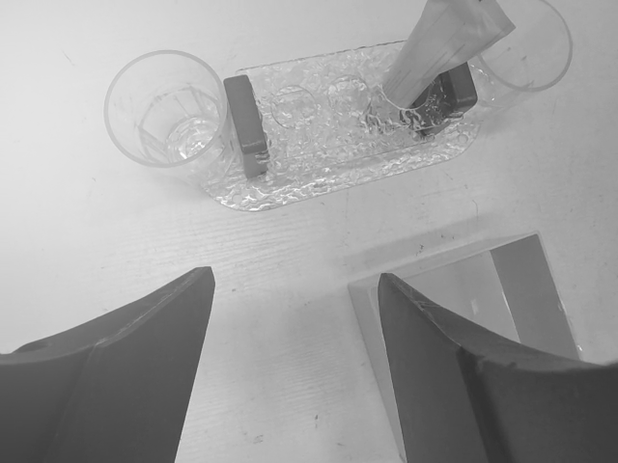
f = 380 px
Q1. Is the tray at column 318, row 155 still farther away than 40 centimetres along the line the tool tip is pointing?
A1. no

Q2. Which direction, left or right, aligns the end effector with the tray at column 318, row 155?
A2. right

